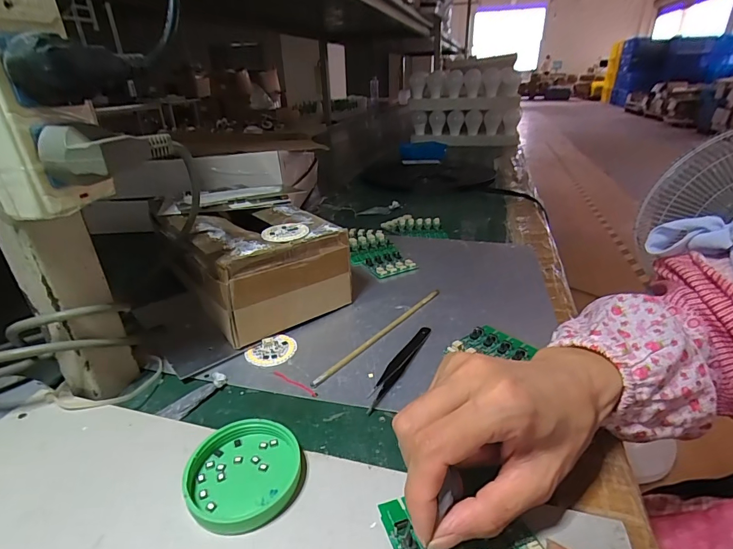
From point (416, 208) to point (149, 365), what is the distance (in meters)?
0.535

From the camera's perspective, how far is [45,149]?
0.208 m

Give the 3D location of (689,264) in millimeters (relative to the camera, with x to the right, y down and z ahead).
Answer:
(259, -8, 317)

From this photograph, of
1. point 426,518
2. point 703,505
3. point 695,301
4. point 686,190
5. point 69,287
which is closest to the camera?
point 426,518

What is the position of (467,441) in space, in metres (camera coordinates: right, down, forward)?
(0.045, 0.074, 0.176)

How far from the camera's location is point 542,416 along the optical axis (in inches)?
7.20

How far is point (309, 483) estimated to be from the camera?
232 mm

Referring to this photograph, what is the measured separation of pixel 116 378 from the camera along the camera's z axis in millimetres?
311

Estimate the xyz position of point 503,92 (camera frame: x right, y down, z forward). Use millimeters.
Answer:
(460, -610, 1321)

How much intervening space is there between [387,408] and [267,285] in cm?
14.8

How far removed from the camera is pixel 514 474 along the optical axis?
0.626ft

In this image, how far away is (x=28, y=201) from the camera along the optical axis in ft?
0.713

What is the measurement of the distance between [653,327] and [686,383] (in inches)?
1.53

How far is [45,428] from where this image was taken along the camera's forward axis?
0.883ft

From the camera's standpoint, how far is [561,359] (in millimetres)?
241

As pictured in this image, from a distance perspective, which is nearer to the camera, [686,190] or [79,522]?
[79,522]

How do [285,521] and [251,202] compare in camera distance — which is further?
[251,202]

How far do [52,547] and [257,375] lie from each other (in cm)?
15.5

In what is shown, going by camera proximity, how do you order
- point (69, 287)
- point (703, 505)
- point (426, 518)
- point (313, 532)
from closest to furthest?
point (426, 518) → point (313, 532) → point (69, 287) → point (703, 505)

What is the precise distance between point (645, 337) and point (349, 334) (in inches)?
9.08

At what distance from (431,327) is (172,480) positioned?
0.239 metres

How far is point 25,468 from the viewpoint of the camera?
244 millimetres

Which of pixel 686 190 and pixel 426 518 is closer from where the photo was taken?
pixel 426 518
